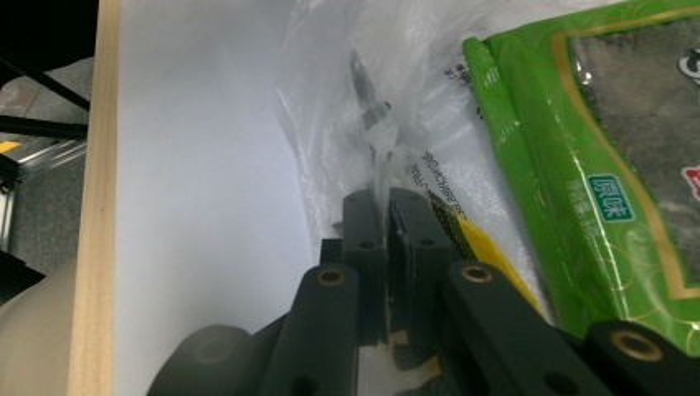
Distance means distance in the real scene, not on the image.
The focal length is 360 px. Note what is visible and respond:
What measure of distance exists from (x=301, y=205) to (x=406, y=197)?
0.04m

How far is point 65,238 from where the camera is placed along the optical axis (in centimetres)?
100.1

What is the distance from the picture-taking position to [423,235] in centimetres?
7.8

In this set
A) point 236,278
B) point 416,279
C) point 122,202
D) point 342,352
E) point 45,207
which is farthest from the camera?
point 45,207

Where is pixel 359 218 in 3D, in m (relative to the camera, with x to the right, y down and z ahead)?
(0.002, 0.005, 0.087)

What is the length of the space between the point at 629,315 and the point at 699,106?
64 mm

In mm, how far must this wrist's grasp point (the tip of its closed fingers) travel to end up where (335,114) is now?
41

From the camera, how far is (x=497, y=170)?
109 millimetres

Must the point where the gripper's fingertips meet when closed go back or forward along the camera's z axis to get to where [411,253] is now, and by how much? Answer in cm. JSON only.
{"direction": "back", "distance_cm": 3.7}

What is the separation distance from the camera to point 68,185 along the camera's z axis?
1086 millimetres

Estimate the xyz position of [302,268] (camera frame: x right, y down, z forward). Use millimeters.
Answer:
(-16, 24, 120)

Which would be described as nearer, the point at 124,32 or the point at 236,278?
the point at 236,278

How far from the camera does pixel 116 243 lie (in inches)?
5.66

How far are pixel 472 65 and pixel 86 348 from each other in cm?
18.5

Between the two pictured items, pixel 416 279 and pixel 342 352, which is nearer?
pixel 342 352

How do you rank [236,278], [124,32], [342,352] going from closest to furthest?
[342,352] < [236,278] < [124,32]

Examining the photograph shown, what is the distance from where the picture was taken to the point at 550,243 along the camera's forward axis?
4.00 inches

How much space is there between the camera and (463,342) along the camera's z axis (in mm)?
64

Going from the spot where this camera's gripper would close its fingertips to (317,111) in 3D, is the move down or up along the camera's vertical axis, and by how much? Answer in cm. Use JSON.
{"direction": "up", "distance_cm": 3.9}

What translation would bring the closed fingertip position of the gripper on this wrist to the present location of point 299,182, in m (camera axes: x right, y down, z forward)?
(-0.027, -0.012, 0.018)

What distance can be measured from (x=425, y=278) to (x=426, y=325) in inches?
0.44

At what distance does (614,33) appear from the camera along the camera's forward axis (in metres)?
0.11

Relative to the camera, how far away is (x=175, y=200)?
0.15m

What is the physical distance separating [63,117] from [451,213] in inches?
61.00

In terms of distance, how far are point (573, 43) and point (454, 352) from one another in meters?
0.11

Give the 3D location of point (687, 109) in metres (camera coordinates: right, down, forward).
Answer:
(0.094, -0.025, 0.100)
